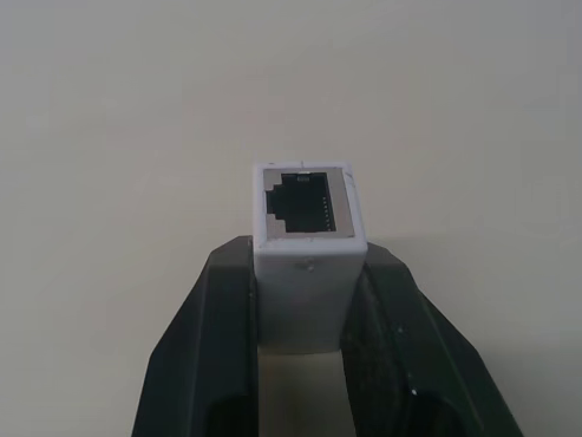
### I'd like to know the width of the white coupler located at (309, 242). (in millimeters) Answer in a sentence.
A grasp on the white coupler located at (309, 242) requires a jaw opening of about 17 millimeters.

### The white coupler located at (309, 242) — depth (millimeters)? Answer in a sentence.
Seen from the camera, the white coupler located at (309, 242) lies at a depth of 73 millimeters.

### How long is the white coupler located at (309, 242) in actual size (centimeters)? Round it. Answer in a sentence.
Based on the photo, the length of the white coupler located at (309, 242) is estimated at 4 centimeters.

